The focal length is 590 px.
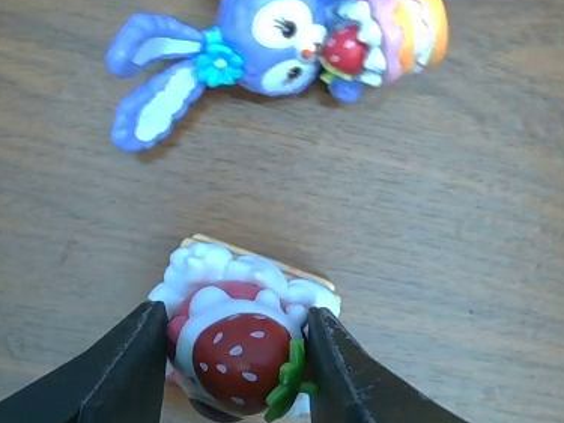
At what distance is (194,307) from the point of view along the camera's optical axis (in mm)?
135

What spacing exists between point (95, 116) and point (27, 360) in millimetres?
79

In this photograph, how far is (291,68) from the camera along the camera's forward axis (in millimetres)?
163

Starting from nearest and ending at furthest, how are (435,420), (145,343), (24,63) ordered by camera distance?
(435,420), (145,343), (24,63)

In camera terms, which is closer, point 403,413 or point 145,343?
point 403,413

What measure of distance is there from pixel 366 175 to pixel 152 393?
101 millimetres

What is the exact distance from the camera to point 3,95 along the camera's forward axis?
0.179m

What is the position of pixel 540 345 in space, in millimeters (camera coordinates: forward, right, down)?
(195, 86, 45)

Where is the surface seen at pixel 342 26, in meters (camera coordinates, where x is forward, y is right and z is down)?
(0.155, 0.016, -0.049)

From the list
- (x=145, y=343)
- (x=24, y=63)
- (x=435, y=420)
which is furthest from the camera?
(x=24, y=63)

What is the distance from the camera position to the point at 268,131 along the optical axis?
0.186 m

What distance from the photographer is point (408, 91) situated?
0.189 meters

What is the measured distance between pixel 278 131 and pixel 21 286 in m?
0.094

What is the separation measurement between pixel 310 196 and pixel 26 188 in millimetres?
89

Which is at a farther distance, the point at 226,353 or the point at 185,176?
the point at 185,176

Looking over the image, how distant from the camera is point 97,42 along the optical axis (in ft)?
0.593

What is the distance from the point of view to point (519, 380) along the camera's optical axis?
195 mm

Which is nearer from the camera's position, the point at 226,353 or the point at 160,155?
the point at 226,353

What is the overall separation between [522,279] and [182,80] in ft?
0.413

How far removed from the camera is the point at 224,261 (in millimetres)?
154

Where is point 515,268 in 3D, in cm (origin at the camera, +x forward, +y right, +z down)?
(19.4, 7.7, 1.9)

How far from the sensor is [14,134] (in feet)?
0.588

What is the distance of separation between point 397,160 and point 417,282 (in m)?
0.040
